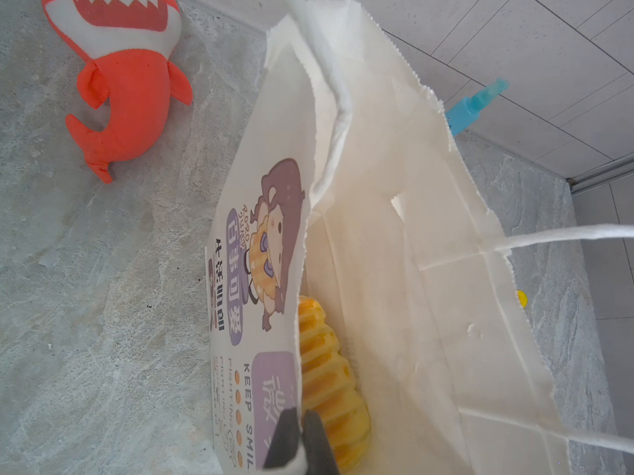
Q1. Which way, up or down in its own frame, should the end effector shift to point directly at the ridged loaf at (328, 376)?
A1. down

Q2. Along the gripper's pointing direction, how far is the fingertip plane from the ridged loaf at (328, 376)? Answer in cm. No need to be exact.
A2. 8

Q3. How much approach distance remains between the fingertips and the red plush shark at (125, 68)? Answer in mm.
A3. 280

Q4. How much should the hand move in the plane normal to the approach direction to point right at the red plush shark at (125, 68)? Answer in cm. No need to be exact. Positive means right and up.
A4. (-17, 11)

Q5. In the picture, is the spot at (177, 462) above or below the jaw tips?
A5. below

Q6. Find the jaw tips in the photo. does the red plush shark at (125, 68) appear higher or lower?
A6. higher

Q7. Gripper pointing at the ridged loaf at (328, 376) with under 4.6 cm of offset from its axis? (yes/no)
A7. no

